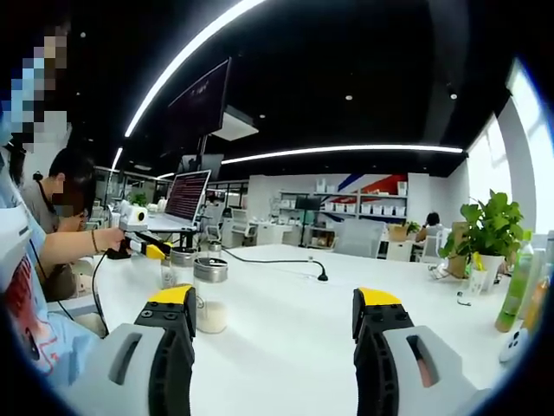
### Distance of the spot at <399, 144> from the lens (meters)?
2.73 m.

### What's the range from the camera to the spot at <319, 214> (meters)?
5.51 m.

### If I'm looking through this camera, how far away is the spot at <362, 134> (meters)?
3.26 m.

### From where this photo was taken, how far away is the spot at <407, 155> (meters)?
3.78 m.

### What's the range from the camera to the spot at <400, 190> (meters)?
4.14 m.

